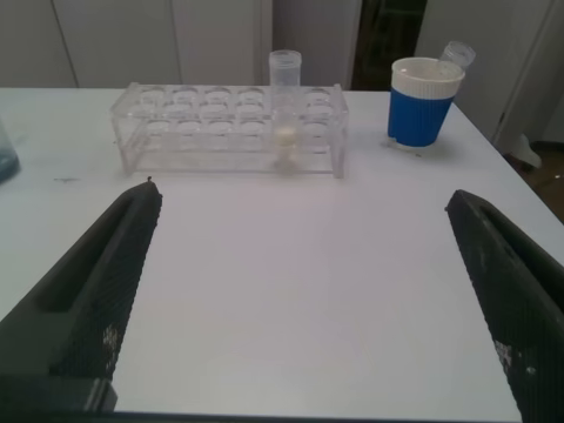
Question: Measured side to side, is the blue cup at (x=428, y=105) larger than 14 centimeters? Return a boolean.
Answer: false

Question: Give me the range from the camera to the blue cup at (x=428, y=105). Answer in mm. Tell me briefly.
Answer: From the lens, the blue cup at (x=428, y=105) is about 416 millimeters away.

